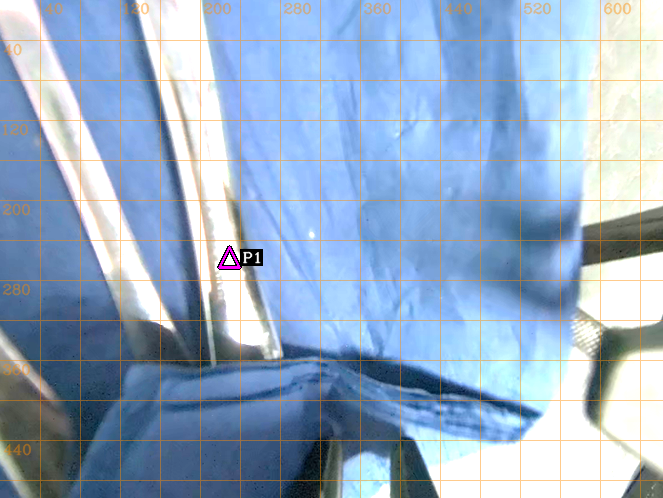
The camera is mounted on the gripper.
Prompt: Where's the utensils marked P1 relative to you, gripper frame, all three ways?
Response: 0.024 m left; 0.050 m up; 0.004 m forward

